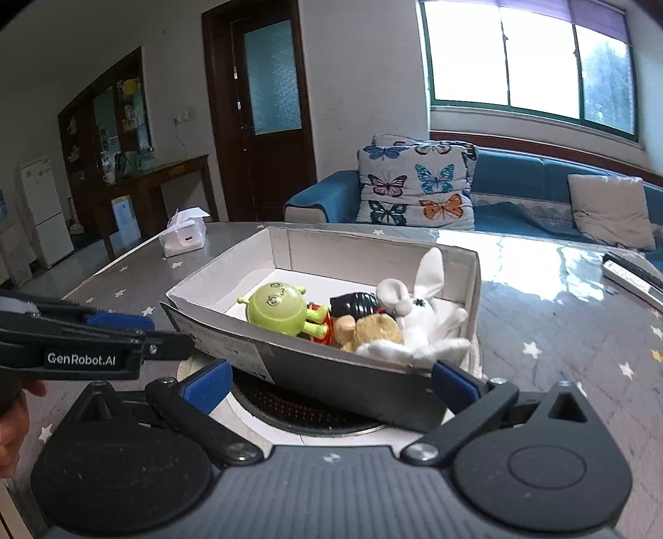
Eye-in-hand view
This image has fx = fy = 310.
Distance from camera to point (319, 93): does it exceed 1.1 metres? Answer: Yes
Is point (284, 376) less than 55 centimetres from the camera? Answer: Yes
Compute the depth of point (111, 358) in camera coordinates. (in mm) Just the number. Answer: 110
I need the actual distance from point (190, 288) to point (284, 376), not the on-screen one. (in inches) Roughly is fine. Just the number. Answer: 6
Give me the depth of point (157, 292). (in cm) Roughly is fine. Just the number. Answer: 45
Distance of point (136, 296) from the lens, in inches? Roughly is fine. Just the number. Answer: 18
